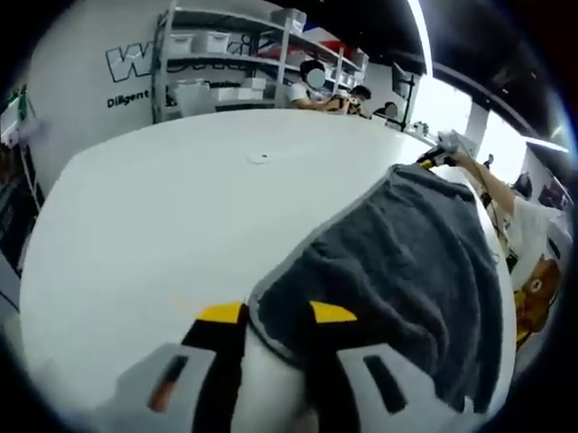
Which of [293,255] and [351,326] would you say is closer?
[351,326]

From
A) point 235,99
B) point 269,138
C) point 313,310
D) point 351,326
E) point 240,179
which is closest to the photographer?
point 351,326

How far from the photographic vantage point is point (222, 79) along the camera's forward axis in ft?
6.75

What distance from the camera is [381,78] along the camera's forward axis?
378.9cm

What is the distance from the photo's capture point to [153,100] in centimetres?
153.4

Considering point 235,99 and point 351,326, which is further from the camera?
point 235,99

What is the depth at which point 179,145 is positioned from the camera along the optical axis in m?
0.38

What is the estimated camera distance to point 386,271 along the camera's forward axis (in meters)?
0.15

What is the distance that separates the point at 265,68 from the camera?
2320mm

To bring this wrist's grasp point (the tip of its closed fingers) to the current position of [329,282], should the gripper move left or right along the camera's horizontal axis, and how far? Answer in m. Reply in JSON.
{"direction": "right", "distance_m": 0.038}

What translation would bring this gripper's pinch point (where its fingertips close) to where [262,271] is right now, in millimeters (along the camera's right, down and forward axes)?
(-14, -4, 29)

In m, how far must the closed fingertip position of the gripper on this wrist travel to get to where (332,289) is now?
0.04

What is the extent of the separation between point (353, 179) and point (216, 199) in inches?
9.30

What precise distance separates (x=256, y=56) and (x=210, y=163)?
2938 mm

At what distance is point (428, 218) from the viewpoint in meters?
0.23

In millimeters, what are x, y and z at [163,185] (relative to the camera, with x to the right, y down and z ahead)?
(-178, -45, 239)

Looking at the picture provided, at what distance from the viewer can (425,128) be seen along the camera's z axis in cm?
286.6

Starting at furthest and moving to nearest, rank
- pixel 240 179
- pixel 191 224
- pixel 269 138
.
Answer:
pixel 269 138 > pixel 240 179 > pixel 191 224

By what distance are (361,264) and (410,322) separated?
0.07 metres

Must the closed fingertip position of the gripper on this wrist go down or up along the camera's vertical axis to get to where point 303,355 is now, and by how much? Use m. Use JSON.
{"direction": "down", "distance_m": 0.039}

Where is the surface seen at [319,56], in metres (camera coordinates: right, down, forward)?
(0.761, -3.307, 2.836)

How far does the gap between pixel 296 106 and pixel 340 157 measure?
1.25m

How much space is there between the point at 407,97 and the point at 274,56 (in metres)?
2.12

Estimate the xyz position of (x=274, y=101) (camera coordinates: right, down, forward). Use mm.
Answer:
(-106, -1434, 2070)

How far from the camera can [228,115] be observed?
27.68 inches

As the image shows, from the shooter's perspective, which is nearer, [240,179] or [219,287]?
[219,287]

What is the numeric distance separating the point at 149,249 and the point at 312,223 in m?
0.18
